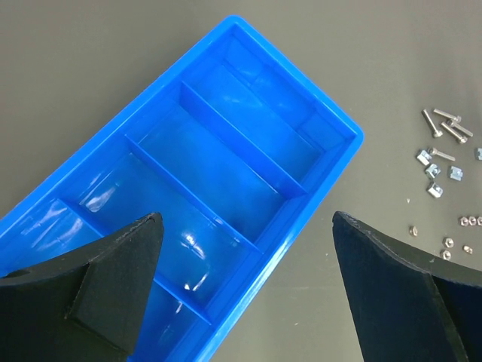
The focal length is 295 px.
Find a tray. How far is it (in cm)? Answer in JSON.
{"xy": [331, 121], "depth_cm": 33.3}
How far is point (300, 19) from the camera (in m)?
0.435
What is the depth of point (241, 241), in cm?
32.5
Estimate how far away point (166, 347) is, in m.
0.312
